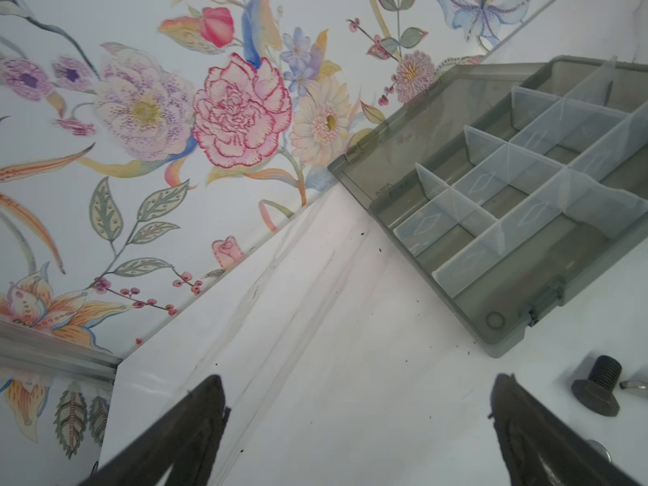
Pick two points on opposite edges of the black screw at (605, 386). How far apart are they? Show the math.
True size ≈ 3.1 cm
Edges: (586, 406), (620, 373)
Size in the image = √((620 − 586)² + (406 − 373)²) = 47 px
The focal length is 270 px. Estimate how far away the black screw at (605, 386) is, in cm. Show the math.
Distance from the camera = focal length × true size ÷ size in the image = 270 × 3.1 ÷ 47 = 17.8 cm
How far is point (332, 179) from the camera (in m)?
0.520
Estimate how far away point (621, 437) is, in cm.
17.5
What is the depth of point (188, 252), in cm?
46.1
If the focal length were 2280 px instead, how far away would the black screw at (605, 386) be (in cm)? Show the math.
Distance from the camera = focal length × true size ÷ size in the image = 2280 × 3.1 ÷ 47 = 150.4 cm
